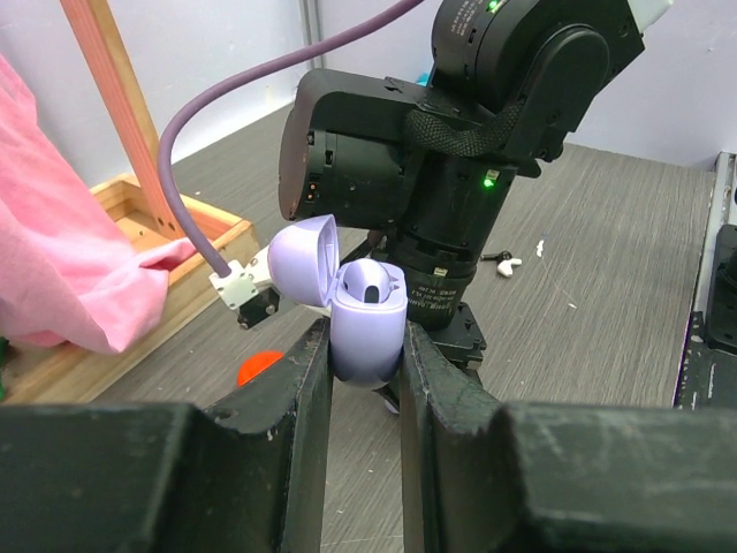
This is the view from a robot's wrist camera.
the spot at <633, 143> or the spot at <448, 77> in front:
the spot at <448, 77>
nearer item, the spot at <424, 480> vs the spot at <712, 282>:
the spot at <424, 480>
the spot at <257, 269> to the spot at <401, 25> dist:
703 mm
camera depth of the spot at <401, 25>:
790 mm
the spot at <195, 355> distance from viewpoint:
409 mm
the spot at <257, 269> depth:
256 mm
